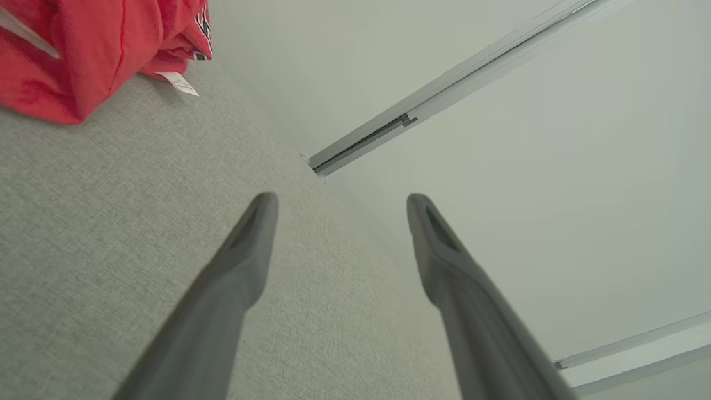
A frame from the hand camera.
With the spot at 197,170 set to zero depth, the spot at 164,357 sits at -21.9 centimeters.
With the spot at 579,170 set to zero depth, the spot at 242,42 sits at -14.8 centimeters.
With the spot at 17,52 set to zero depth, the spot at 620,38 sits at 47.0 centimeters.
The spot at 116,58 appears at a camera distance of 19.2 centimeters.
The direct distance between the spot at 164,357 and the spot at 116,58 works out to 20.4 centimeters.
